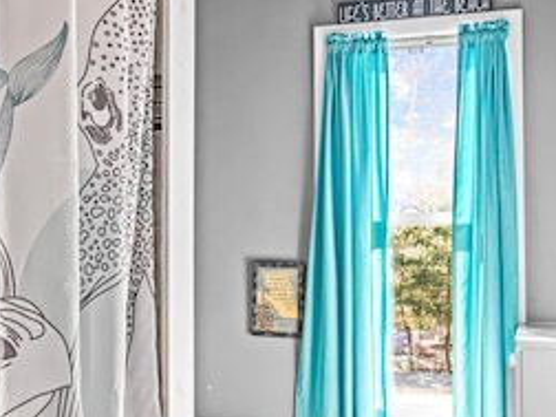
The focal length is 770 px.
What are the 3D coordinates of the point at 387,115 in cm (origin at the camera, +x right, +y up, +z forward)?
(47, 39, 331)

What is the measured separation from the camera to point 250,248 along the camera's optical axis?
11.4 feet

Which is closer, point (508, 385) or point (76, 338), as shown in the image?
point (76, 338)

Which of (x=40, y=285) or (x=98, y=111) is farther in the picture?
(x=98, y=111)

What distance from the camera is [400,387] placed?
3.31m

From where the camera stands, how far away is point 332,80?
3.37 metres

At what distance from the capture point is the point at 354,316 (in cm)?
318

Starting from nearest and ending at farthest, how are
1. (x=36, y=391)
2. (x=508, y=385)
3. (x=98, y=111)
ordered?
(x=36, y=391) < (x=98, y=111) < (x=508, y=385)

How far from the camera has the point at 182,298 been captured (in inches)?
83.1

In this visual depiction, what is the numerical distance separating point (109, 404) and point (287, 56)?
2.24 meters

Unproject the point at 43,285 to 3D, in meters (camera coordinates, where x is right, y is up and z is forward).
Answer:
(-0.42, -0.14, 1.40)

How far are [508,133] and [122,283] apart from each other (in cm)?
196

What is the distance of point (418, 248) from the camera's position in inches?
131

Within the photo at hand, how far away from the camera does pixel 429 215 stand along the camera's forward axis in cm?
330

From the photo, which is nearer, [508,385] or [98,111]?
[98,111]

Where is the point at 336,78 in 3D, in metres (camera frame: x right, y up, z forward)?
(0.26, 0.55, 3.36)

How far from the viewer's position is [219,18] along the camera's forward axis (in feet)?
12.0

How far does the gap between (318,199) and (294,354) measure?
69 cm

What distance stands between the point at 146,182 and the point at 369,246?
59.8 inches

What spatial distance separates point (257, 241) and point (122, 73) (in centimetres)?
183

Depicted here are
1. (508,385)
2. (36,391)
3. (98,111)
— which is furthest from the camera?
(508,385)

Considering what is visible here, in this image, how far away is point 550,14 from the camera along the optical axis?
313 cm

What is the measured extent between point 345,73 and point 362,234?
27.4 inches
